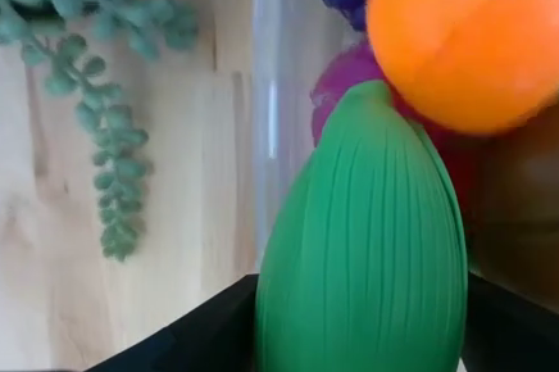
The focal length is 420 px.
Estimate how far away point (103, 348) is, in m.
0.22
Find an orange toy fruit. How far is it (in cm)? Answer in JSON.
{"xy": [483, 45], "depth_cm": 8.4}
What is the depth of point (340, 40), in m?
0.17
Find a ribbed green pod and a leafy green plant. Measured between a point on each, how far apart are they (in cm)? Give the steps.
Ribbed green pod: at (364, 286), depth ≈ 7.6 cm
Leafy green plant: at (148, 16), depth ≈ 13.5 cm
Difference in the image plane ≈ 10.2 cm
Depth difference = 13.5 − 7.6 = 5.9 cm
Straight-line distance = √(difference in the image plane² + depth difference²) = √(10.2² + 5.9²) = 11.8 cm
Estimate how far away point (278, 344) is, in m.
0.08
